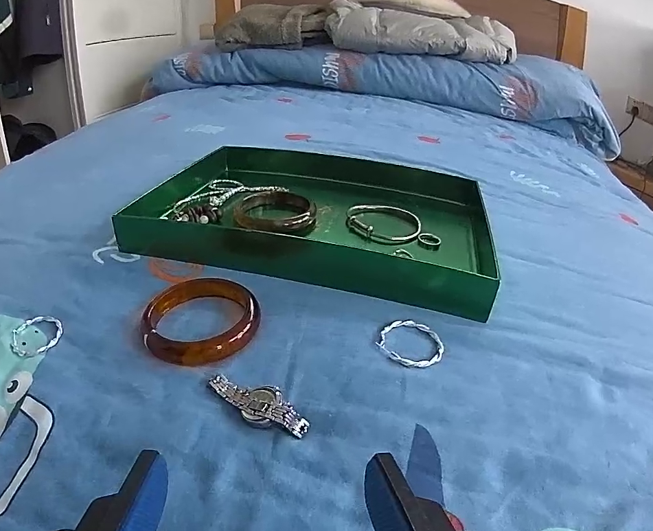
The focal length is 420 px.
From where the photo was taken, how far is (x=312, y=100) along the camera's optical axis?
1.043 meters

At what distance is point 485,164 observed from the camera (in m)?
0.661

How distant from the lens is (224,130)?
0.717 meters

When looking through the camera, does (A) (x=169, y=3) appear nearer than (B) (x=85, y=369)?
No

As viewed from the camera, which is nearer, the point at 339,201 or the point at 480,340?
the point at 480,340

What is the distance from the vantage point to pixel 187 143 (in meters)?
0.645

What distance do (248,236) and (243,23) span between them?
4.109ft

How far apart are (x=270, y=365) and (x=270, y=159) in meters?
0.320

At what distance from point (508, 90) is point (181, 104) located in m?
0.939

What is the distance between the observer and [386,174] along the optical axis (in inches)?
18.44

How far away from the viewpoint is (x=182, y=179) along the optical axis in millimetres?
411

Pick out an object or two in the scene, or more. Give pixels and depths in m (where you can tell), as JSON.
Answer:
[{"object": "chain", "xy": [211, 198]}, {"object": "amber bangle", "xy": [201, 323]}, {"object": "green tray", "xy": [325, 260], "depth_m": 0.288}, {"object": "silver watch", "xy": [259, 406], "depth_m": 0.201}, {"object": "thin silver bangle", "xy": [383, 222]}, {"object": "brown bangle", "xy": [276, 211]}]

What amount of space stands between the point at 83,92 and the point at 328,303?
4.909ft

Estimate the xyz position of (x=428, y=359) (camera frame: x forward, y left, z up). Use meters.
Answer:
(0.239, -0.061, -0.053)

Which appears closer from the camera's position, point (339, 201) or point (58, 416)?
point (58, 416)

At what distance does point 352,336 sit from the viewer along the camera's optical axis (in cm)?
25.2

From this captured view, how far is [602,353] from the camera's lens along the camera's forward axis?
0.261 metres

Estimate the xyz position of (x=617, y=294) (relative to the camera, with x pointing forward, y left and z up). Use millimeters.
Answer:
(343, -286, -11)
